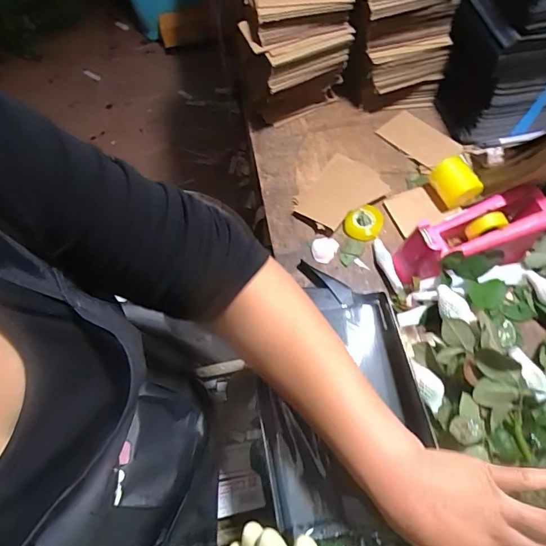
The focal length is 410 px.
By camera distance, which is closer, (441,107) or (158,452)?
(158,452)

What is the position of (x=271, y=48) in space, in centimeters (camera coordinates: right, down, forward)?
(-0.2, -33.2, 61.2)

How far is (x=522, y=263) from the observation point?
604 millimetres

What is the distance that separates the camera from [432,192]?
68.2 centimetres

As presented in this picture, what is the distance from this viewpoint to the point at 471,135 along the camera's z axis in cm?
70.4

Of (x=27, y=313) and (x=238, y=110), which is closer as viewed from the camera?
(x=27, y=313)

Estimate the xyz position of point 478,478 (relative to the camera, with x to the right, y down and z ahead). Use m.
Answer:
(0.163, 0.163, 0.330)

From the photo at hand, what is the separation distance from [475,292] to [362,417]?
1.130 feet

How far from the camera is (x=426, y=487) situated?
318mm

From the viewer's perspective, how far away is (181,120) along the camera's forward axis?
1975 mm

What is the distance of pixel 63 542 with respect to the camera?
239 millimetres

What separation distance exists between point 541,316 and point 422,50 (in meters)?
0.448

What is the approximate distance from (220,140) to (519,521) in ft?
5.797

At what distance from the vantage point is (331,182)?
27.77 inches

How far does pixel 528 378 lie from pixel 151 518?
45.9 centimetres

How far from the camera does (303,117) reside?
2.505ft

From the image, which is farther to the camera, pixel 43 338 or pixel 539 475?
pixel 539 475

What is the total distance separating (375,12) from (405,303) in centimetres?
42.5

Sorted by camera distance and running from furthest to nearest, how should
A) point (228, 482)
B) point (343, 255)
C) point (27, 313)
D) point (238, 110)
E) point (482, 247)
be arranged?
1. point (238, 110)
2. point (343, 255)
3. point (482, 247)
4. point (228, 482)
5. point (27, 313)

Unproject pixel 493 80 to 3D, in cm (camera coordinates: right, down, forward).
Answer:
(32.0, -27.9, 60.1)

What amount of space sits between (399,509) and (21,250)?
321mm

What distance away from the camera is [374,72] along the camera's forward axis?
688mm

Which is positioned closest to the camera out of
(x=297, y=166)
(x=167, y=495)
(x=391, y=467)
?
(x=391, y=467)
